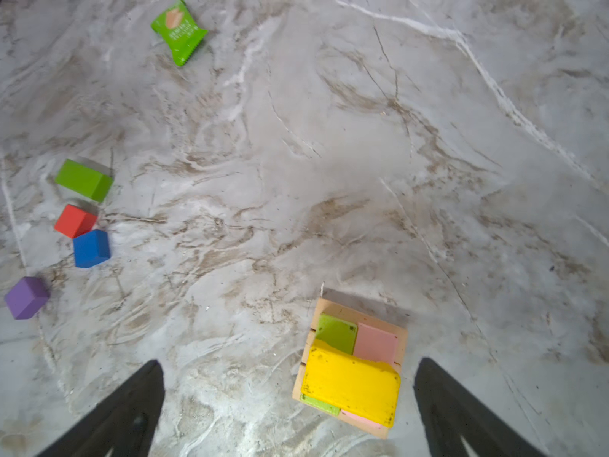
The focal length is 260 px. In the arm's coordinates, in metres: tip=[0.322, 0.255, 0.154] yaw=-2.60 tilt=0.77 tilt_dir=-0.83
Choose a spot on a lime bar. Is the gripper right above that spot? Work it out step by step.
Lime bar: pixel (78, 178)
Going straight down, the gripper lands at: (312, 340)
Offset right in the picture ≈ -0.265 m
Offset up in the picture ≈ 0.155 m
Picture right, in the arm's axes = (cos(yaw), sin(yaw)) = (cos(-2.60), sin(-2.60)) = (-0.857, -0.516)
Picture up, in the arm's axes = (-sin(yaw), cos(yaw)) = (0.516, -0.857)
Move = offset right * picture right + offset up * picture up = -0.265 * (-0.857, -0.516) + 0.155 * (0.516, -0.857) = (0.307, 0.004) m
Goal = tip + move = (0.322, 0.255) + (0.307, 0.004) = (0.629, 0.259) m
Distance to move = sqrt(0.307^2 + 0.004^2) = 0.307 m
Lined up (within 0.02 m)? 0.307 >= 0.02, so no
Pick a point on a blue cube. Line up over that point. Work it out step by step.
Blue cube: pixel (91, 246)
Going straight down, the gripper lands at: (312, 340)
Offset right in the picture ≈ -0.232 m
Offset up in the picture ≈ 0.079 m
Picture right, in the arm's axes = (cos(yaw), sin(yaw)) = (cos(-2.60), sin(-2.60)) = (-0.857, -0.516)
Picture up, in the arm's axes = (-sin(yaw), cos(yaw)) = (0.516, -0.857)
Move = offset right * picture right + offset up * picture up = -0.232 * (-0.857, -0.516) + 0.079 * (0.516, -0.857) = (0.240, 0.052) m
Goal = tip + move = (0.322, 0.255) + (0.240, 0.052) = (0.562, 0.307) m
Distance to move = sqrt(0.240^2 + 0.052^2) = 0.246 m
Already lined up (within 0.02 m)? 0.246 >= 0.02, so no
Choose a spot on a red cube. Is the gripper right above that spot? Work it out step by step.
Red cube: pixel (76, 221)
Going straight down, the gripper lands at: (312, 340)
Offset right in the picture ≈ -0.258 m
Offset up in the picture ≈ 0.107 m
Picture right, in the arm's axes = (cos(yaw), sin(yaw)) = (cos(-2.60), sin(-2.60)) = (-0.857, -0.516)
Picture up, in the arm's axes = (-sin(yaw), cos(yaw)) = (0.516, -0.857)
Move = offset right * picture right + offset up * picture up = -0.258 * (-0.857, -0.516) + 0.107 * (0.516, -0.857) = (0.276, 0.041) m
Goal = tip + move = (0.322, 0.255) + (0.276, 0.041) = (0.598, 0.296) m
Distance to move = sqrt(0.276^2 + 0.041^2) = 0.279 m
Lined up (within 0.02 m)? 0.279 >= 0.02, so no
